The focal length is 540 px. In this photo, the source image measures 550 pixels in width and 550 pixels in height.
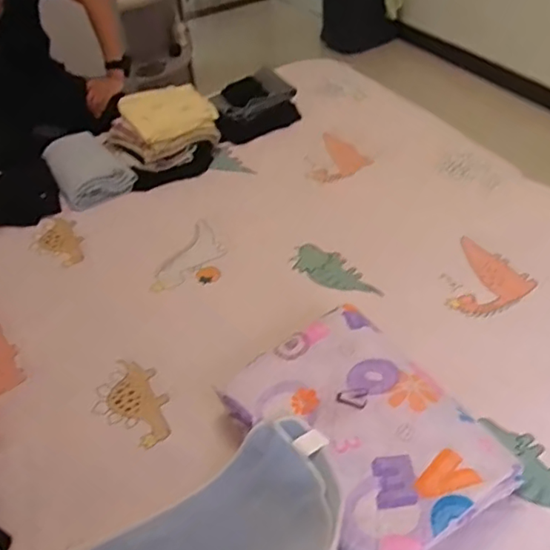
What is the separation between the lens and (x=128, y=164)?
155.5cm

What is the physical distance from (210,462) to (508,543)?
1.765 ft

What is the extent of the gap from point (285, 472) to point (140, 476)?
32.1 cm

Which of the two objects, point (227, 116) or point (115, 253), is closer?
point (115, 253)

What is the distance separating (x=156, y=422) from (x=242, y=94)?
111.8cm

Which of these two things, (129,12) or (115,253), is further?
(129,12)

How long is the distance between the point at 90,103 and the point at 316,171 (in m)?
0.739

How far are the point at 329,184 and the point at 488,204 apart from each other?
1.429ft

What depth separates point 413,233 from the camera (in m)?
1.419

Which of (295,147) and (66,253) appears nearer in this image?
(66,253)

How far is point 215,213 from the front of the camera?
148.2 centimetres

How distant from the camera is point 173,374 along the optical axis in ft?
3.673

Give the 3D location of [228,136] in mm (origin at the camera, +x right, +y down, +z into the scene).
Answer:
(-142, -419, 1704)

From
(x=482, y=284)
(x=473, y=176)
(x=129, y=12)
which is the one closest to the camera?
(x=482, y=284)

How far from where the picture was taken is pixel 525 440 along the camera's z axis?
3.150 ft

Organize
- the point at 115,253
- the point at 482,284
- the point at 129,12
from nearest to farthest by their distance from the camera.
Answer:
the point at 482,284
the point at 115,253
the point at 129,12

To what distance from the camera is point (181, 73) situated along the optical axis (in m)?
2.494

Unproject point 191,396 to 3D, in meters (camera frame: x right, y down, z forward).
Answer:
(-0.168, 0.245, 1.075)

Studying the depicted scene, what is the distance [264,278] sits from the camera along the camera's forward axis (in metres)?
1.290

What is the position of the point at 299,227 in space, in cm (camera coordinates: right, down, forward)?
(6.4, -11.8, 142.1)

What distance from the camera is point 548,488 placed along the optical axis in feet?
2.962

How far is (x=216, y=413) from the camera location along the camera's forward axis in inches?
41.39

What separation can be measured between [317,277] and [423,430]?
51.2cm
